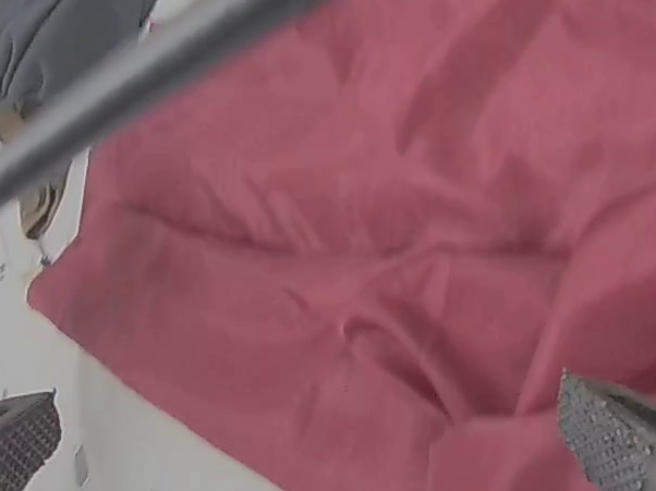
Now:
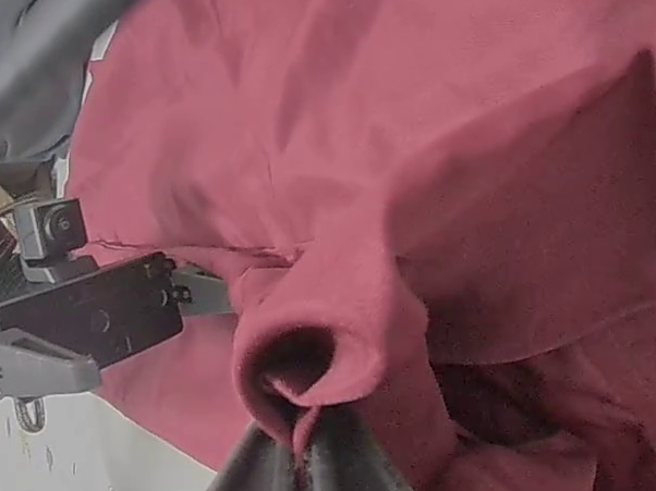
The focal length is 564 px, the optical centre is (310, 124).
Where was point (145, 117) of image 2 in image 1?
[214, 92]
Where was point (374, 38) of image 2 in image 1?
[518, 75]
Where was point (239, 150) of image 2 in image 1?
[339, 149]
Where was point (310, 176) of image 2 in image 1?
[424, 192]
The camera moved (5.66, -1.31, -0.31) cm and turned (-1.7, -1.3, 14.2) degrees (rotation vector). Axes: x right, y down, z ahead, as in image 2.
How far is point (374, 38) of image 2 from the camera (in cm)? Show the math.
Match in image 1: (518, 75)
Lens distortion: too large to triangulate
Depth by eye ≈ 22.4 cm
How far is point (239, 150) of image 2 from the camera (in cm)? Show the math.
Match in image 1: (339, 149)
Lens distortion: small
With the camera's turn undone = (339, 149) rotated by (1.7, 1.3, -14.2) degrees = (355, 123)
Disparity in x = 355 − 239 = 116 px
Pixels from centre = 355 − 310 = 45 px
Depth = (focal length × move right − pixels from centre × move ahead) / disparity = (564 × 5.66 − 45 × (-0.31)) / 116 = (3192.24 − (-13.95)) / 116 = 3206.19 / 116 = 27.6 cm
